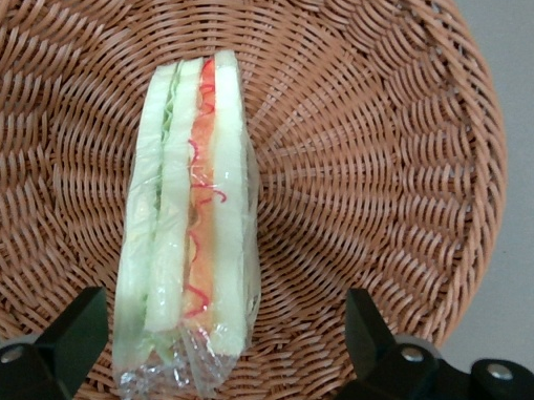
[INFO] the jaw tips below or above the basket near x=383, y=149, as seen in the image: Below
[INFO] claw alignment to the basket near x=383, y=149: Right 9 cm; up 5 cm
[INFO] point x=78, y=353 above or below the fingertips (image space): Below
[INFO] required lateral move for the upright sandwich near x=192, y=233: Left
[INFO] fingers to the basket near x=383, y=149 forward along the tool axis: 9 cm
